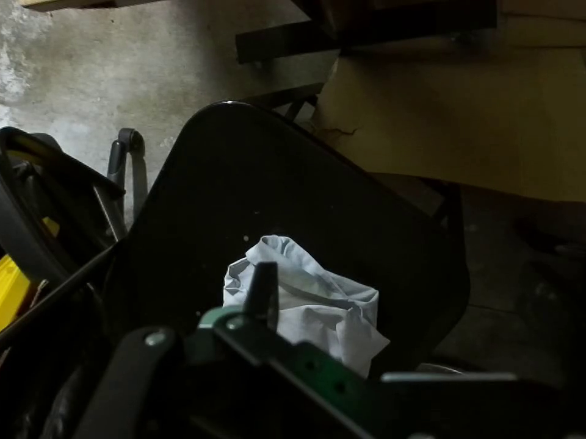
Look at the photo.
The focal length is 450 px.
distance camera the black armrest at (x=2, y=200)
721 mm.
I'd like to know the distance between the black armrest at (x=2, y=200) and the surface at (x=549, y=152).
916 mm.
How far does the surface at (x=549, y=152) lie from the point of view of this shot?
779 mm.
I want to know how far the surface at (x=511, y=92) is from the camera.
925 mm.
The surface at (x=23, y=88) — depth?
1423 mm.
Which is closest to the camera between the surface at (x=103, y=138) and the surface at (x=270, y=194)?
The surface at (x=270, y=194).
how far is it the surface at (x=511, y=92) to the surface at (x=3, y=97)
1461 mm.
